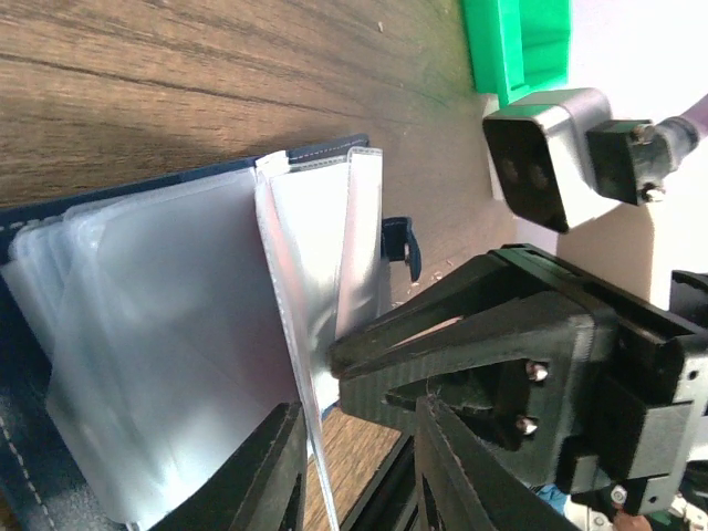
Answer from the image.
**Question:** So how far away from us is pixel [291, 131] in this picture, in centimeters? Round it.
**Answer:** 16

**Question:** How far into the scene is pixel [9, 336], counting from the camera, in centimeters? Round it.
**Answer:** 8

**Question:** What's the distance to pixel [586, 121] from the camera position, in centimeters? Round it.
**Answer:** 12

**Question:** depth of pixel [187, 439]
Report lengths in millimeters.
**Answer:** 108

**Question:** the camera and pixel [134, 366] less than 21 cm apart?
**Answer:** yes

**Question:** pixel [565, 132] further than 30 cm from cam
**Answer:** no

